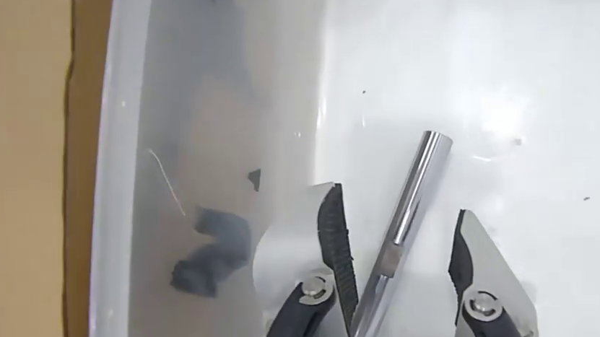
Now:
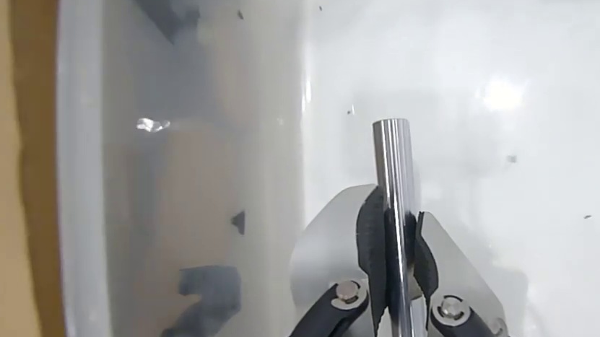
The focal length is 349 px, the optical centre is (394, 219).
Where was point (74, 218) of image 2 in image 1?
[112, 136]
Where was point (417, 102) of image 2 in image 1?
[429, 85]
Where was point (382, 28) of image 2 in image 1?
[400, 17]
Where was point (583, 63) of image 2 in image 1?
[586, 58]
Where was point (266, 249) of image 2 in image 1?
[276, 211]
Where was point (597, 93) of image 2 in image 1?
[598, 86]
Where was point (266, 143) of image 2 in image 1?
[284, 112]
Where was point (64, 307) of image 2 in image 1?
[92, 218]
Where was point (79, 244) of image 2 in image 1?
[113, 161]
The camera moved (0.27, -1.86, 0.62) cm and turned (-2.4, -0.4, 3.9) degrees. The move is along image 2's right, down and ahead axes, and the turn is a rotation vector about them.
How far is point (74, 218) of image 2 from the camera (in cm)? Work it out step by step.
In image 1: (112, 136)
Lens distortion: too large to triangulate
Depth ~ 7.5 cm
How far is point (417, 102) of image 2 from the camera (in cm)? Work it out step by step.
In image 1: (429, 85)
Lens distortion: small
Corrected for the turn = (429, 85) rotated by (2.4, 0.4, -3.9) degrees = (422, 66)
Shift in y = 66 - 102 = -36 px
Pixels from centre = 66 - 219 = -153 px
Depth = (focal length * move down - pixels from centre * move ahead) / shift = (349 * (-1.86) - (-153) * 0.62) / (-36) = (-649.14 - (-94.86)) / (-36) = -554.28 / (-36) = 15.4 cm
